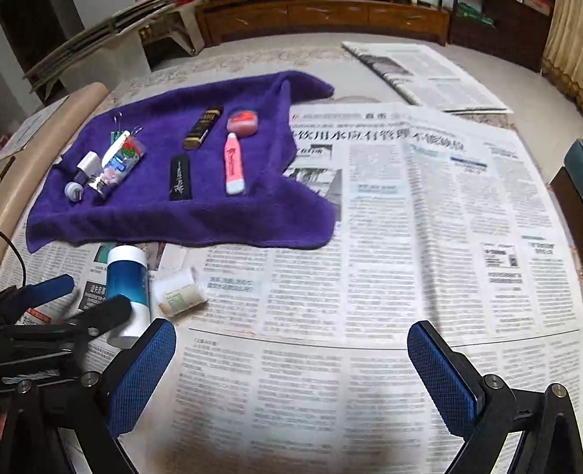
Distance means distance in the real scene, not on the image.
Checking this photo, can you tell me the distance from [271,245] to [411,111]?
0.756ft

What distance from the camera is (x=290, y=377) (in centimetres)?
15.8

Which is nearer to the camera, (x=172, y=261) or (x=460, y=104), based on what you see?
(x=172, y=261)

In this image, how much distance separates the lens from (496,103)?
296mm

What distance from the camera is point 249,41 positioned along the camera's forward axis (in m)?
1.605

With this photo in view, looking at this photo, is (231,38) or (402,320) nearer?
(402,320)

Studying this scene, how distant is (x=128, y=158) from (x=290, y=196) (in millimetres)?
208

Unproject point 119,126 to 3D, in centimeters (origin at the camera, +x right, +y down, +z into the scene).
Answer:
(-26.5, -17.2, 33.5)

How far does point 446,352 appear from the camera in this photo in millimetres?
78

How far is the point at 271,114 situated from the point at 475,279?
0.854 ft

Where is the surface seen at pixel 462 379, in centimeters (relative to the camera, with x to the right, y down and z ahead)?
(5.4, 4.4, 6.4)

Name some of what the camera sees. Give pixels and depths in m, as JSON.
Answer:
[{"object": "purple towel", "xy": [207, 215], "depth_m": 0.197}, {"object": "small white roll", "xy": [177, 293], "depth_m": 0.169}, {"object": "wooden cabinet", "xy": [322, 17], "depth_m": 1.441}, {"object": "pink tube", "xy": [234, 160], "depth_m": 0.243}, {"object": "blue-and-white canister", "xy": [126, 282], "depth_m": 0.168}, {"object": "black case", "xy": [179, 171], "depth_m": 0.247}]

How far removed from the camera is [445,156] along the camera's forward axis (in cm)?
24.1

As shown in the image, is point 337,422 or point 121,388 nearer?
point 121,388

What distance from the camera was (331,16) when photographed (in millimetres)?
1427

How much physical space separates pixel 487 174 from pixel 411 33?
1964 mm

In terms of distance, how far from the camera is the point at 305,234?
0.206 m

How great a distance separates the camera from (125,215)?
0.203 m
